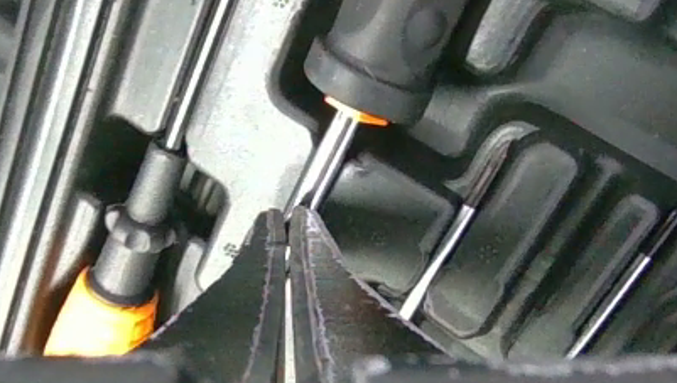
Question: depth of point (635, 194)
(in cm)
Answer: 12.3 cm.

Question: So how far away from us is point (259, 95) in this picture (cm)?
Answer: 14.3 cm.

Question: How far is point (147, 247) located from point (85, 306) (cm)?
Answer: 2.6 cm.

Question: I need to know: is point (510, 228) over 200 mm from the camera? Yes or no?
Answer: No.

